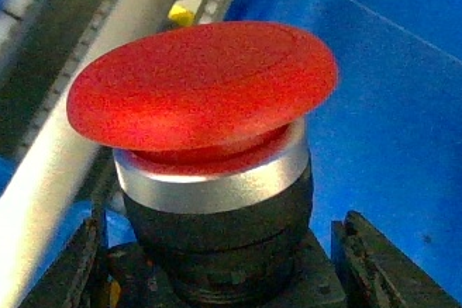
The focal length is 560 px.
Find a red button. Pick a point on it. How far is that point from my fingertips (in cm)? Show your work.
Where the fingertips would meet: pixel (223, 232), depth ≈ 10.0 cm
Red button: pixel (204, 92), depth ≈ 7.0 cm
Ahead = object depth - fingertip depth = 7.0 - 10.0 = -3.0 cm
Right of the fingertips ≈ -0.5 cm
Down from the fingertips ≈ -2.4 cm
Straight-line distance = √(ahead² + right² + down²) = √((-3.0)² + (-0.5)² + (-2.4)²) = 3.9 cm
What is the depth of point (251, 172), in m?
0.07
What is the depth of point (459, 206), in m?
0.44
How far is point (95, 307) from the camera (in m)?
0.08
